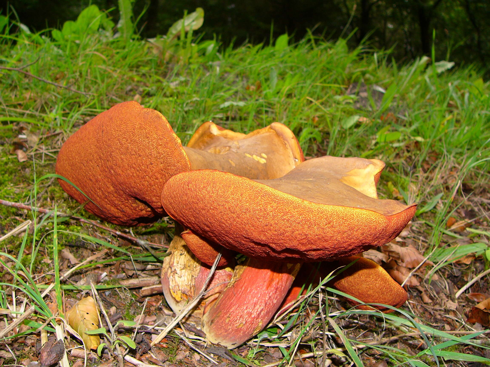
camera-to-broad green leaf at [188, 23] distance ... 26.9 inches
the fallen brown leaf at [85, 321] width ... 0.8 inches
